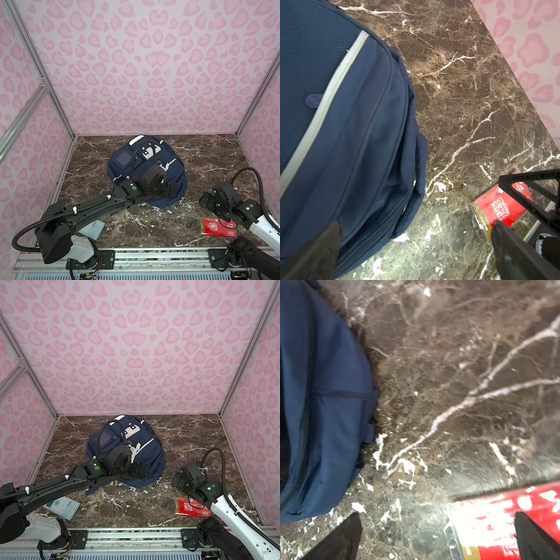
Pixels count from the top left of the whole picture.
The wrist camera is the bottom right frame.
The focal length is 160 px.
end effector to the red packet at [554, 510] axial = 35 millimeters
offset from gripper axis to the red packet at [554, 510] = Right: 115 millimeters, down: 53 millimeters
